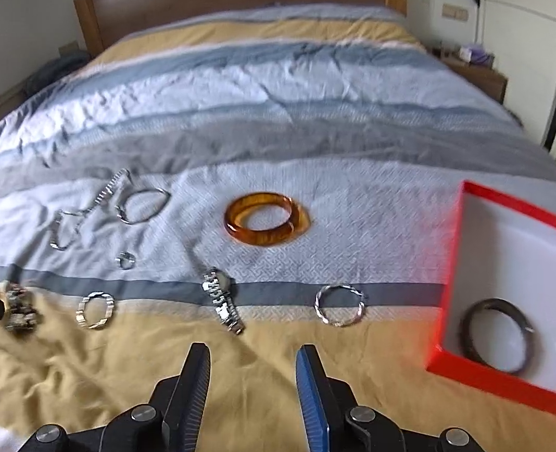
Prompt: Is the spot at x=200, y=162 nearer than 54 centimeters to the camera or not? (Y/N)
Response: Y

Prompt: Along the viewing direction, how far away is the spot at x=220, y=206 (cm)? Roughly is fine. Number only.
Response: 35

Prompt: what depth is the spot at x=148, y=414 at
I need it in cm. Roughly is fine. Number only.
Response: 7

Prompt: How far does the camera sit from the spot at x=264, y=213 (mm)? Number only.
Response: 333

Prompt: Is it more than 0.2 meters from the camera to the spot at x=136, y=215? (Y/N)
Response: Y

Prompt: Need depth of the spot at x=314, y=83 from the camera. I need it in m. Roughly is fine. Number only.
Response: 0.65

